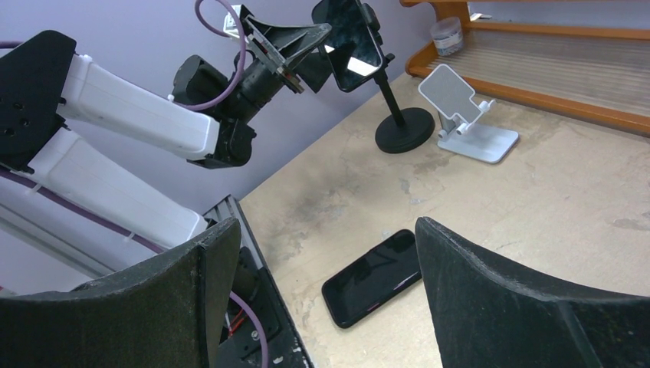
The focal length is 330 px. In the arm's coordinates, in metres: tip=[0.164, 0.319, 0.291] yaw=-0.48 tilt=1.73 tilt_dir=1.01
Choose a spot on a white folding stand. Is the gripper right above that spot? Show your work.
White folding stand: pixel (477, 141)
Where the gripper would land: below the image
Error right in the image ≈ 0.122 m
Error up in the image ≈ 0.337 m
Image right, in the arm's axes = (cos(yaw), sin(yaw)) = (cos(-0.48), sin(-0.48)) = (0.887, -0.462)
Image up, in the arm's axes = (-sin(yaw), cos(yaw)) = (0.462, 0.887)
Move = error right × image right + error up × image up = 0.122 × (0.887, -0.462) + 0.337 × (0.462, 0.887) = (0.264, 0.243) m
New position = tip + move = (0.164, 0.319) + (0.264, 0.243) = (0.428, 0.562) m
Distance to move = √(0.264² + 0.243²) = 0.359 m
Lined up (within 0.02 m)? 0.359 ≥ 0.02, so no
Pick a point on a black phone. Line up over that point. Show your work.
Black phone: pixel (350, 47)
Where the gripper would land: below the image
Error right in the image ≈ 0.002 m
Error up in the image ≈ 0.380 m
Image right, in the arm's axes = (cos(yaw), sin(yaw)) = (cos(-0.48), sin(-0.48)) = (0.887, -0.462)
Image up, in the arm's axes = (-sin(yaw), cos(yaw)) = (0.462, 0.887)
Move = error right × image right + error up × image up = 0.002 × (0.887, -0.462) + 0.380 × (0.462, 0.887) = (0.177, 0.336) m
New position = tip + move = (0.164, 0.319) + (0.177, 0.336) = (0.341, 0.655) m
Distance to move = √(0.177² + 0.336²) = 0.380 m
Lined up already (within 0.02 m)? 0.380 ≥ 0.02, so no
